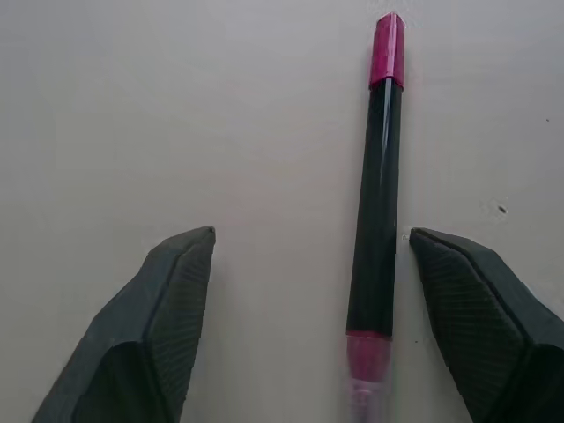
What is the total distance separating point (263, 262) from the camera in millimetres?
105

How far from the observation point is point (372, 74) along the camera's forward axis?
0.116 meters

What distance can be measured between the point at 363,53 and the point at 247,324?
10.3cm

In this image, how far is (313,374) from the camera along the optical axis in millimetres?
93

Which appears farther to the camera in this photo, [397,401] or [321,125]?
[321,125]

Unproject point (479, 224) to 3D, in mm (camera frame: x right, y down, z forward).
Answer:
(60, 3, 104)

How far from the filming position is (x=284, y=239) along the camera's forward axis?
0.108 m

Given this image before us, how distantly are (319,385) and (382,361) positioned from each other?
1.8 cm

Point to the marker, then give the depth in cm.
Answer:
(379, 202), 9.9 cm

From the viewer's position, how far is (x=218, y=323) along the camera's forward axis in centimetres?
9.9

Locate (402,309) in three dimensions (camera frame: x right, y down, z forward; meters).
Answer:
(0.034, 0.027, 0.098)

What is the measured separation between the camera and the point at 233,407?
0.296ft

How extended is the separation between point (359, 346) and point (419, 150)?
0.065 metres

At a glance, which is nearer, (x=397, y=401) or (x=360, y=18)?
(x=397, y=401)

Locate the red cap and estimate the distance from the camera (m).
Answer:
(388, 49), 0.115 m

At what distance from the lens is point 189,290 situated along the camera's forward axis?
7.7 centimetres

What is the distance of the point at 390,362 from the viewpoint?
0.093 meters

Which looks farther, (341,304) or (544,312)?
(341,304)

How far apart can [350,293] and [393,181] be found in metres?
0.036
